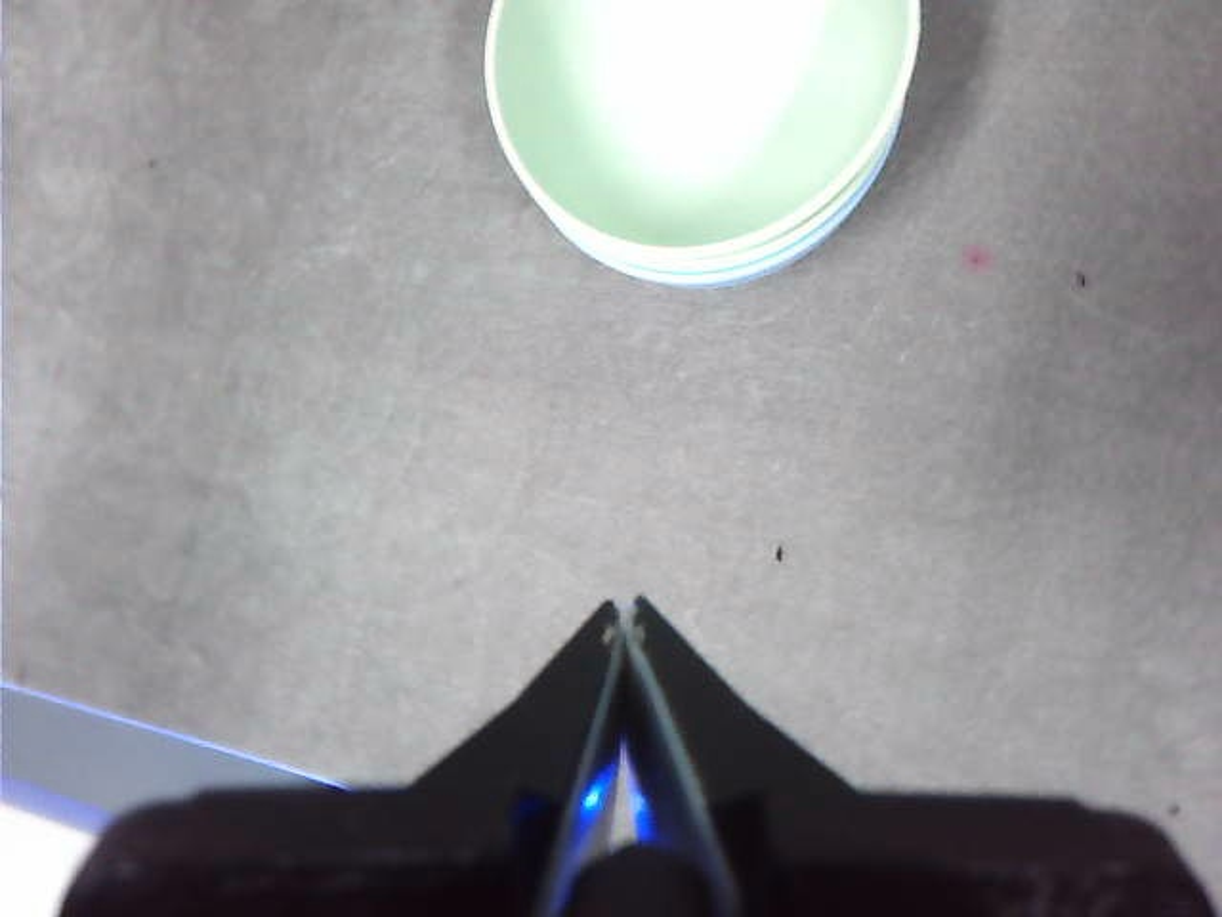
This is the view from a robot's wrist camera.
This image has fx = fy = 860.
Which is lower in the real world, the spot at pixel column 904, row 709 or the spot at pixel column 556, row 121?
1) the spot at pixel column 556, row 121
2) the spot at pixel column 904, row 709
2)
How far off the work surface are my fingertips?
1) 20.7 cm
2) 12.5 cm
1)
